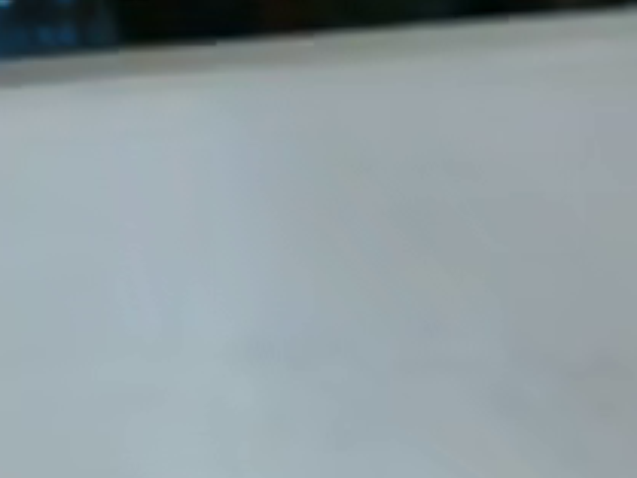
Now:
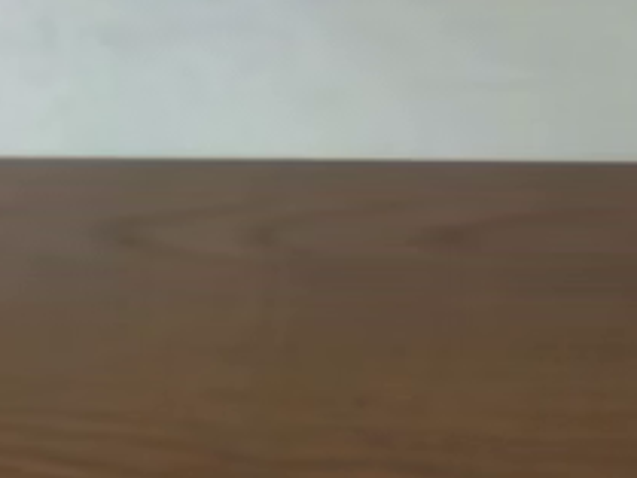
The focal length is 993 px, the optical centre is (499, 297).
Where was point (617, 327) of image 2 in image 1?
out of view
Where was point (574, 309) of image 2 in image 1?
out of view
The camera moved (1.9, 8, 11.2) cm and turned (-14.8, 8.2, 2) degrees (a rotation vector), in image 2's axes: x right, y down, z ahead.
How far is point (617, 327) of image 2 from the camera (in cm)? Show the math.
Same point in image 1: out of view, so can't triangulate
Estimated depth ≈ 45.2 cm
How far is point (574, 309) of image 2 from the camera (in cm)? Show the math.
Same point in image 1: out of view, so can't triangulate
Estimated depth ≈ 46.8 cm
